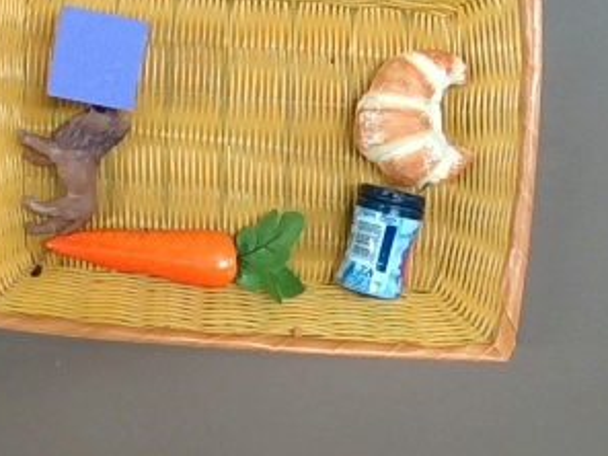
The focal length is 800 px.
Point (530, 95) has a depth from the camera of 57.4 cm.
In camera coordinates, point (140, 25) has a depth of 51.6 cm.
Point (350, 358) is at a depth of 64.2 cm.
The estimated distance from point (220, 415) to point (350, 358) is 11.2 cm.
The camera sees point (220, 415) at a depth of 63.2 cm.
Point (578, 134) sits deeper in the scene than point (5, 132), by 9.5 cm.
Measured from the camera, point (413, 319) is 61.5 cm away.
